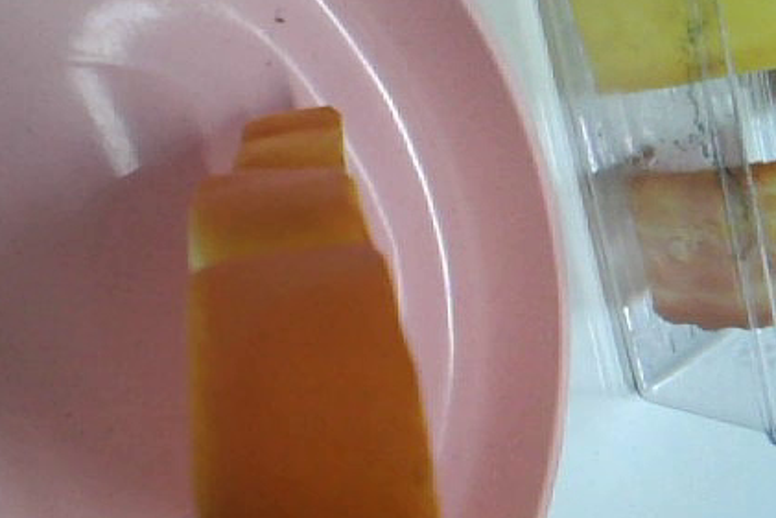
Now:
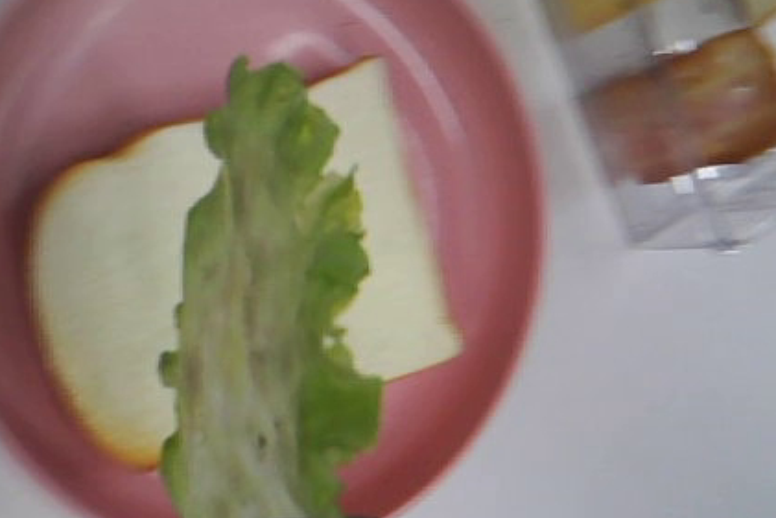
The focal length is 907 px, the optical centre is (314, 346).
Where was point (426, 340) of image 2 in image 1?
out of view
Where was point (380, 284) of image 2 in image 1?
hidden
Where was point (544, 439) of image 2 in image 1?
out of view
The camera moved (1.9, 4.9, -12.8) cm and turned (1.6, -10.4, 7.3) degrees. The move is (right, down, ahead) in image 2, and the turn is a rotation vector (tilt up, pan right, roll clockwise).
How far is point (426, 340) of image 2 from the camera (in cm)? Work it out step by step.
In image 1: out of view, so can't triangulate
Estimated depth ≈ 31.3 cm
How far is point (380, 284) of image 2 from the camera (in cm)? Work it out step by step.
In image 1: hidden, so can't triangulate
Estimated depth ≈ 30.5 cm
